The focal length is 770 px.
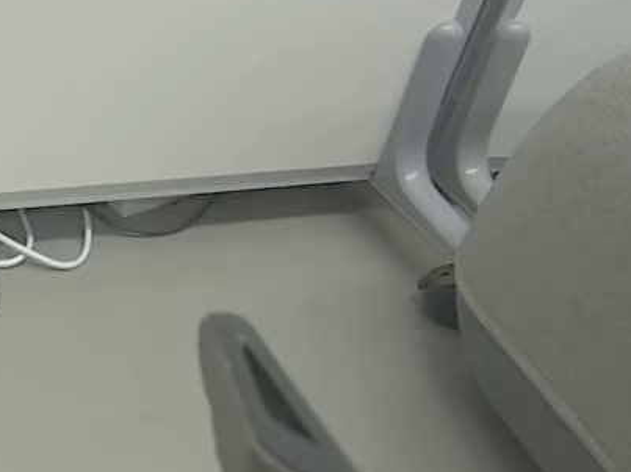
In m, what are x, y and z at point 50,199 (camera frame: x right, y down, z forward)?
(-0.255, -0.039, 0.725)

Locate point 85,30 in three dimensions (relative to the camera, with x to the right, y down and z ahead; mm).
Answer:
(-191, -178, 637)

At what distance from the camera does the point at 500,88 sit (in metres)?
0.904

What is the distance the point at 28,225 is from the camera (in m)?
0.770

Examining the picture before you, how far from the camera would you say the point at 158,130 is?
29.00 inches

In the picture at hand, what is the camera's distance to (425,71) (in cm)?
84.5

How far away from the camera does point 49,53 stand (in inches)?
24.90

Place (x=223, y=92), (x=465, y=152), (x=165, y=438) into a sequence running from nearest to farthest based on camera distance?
(x=165, y=438) < (x=223, y=92) < (x=465, y=152)

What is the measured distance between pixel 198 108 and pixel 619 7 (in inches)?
17.99

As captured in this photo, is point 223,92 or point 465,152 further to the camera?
point 465,152

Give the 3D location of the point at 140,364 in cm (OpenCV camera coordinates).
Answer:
(-15.2, 11.5, 67.0)

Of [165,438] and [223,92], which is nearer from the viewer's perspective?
[165,438]

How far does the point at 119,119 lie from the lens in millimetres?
708

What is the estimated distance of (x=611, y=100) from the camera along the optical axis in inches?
22.96

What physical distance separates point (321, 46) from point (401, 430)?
1.186 feet

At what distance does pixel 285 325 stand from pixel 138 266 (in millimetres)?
160

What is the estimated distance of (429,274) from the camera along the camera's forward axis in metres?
0.845

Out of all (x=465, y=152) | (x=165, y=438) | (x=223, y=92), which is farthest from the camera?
(x=465, y=152)

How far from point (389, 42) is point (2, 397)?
0.501 metres

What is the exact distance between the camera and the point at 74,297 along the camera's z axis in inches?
28.16

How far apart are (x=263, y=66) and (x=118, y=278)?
0.817 ft

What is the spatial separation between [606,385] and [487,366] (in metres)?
0.127
